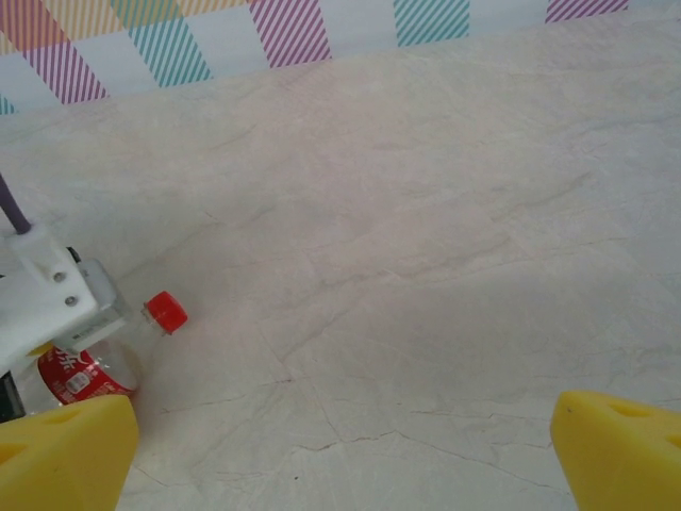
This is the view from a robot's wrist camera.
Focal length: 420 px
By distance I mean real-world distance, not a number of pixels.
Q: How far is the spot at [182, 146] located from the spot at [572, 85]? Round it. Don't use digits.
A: forty-three centimetres
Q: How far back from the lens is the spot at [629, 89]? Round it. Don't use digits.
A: thirty-nine centimetres
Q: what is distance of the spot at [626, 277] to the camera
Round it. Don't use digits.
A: twenty-nine centimetres
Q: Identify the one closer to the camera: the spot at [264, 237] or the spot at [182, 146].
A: the spot at [264, 237]
